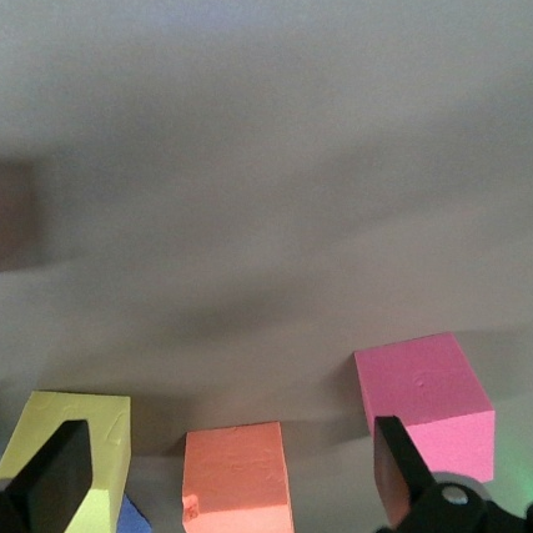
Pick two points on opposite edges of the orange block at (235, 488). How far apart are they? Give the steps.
Real size ≈ 6.2 cm
Edges: (183, 495), (287, 483)
Size in pixels = √((287 - 183)² + (495 - 483)²) = 105 px
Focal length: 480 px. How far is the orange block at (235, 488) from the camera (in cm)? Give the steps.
Depth = focal length × real size / size in pixels = 480 × 6.2 / 105 = 28.3 cm
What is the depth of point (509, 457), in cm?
35.2
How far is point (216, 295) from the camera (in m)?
0.266
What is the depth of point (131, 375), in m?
0.293
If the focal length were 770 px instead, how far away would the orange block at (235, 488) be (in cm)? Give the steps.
Depth = focal length × real size / size in pixels = 770 × 6.2 / 105 = 45.5 cm
